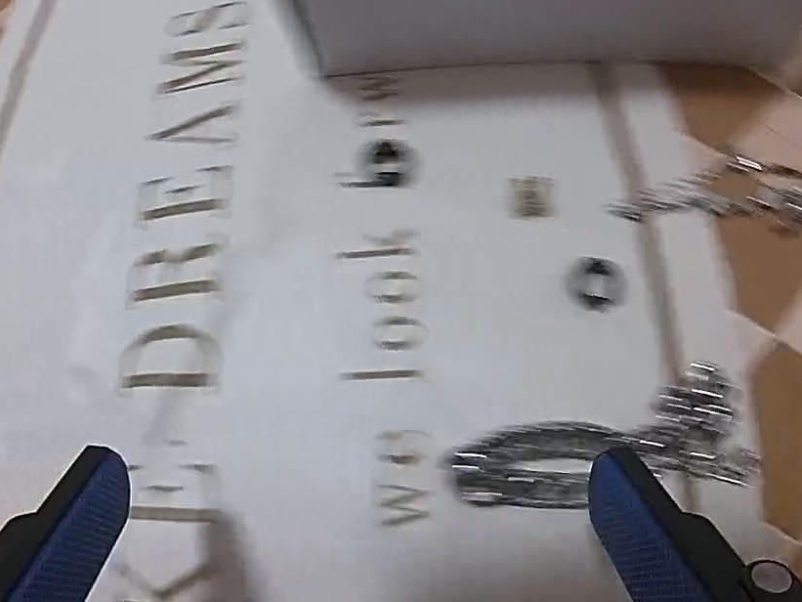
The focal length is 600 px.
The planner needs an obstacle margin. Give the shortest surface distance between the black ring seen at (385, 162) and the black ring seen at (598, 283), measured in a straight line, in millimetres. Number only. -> 55
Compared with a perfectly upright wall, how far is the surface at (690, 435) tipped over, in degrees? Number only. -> 90
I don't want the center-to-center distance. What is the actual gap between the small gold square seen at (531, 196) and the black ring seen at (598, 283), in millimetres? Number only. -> 17
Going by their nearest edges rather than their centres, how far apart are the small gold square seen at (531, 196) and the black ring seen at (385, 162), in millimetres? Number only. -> 31
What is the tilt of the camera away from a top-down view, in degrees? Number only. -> 20
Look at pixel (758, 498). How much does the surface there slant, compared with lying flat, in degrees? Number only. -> 0
